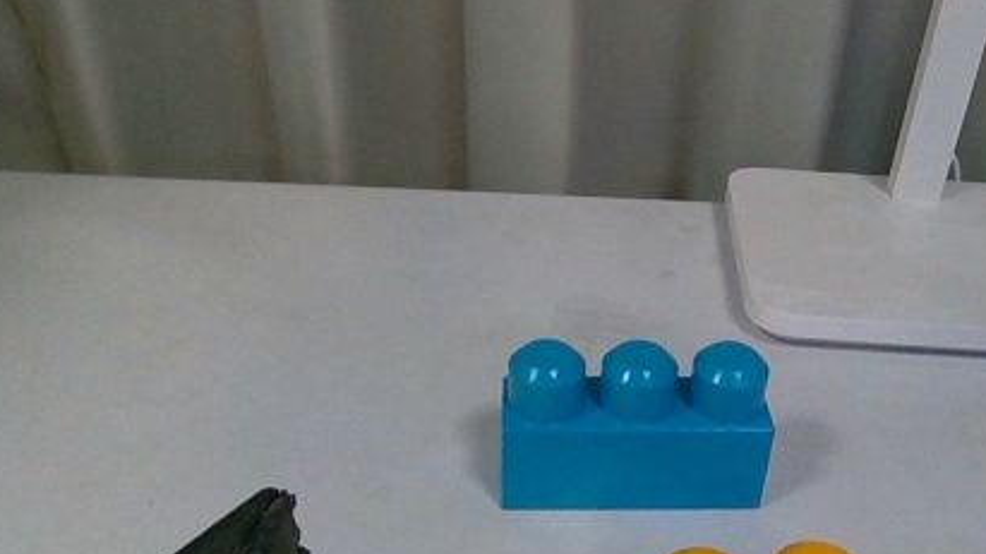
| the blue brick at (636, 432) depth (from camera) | 334 mm. |
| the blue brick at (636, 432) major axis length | 95 mm. |
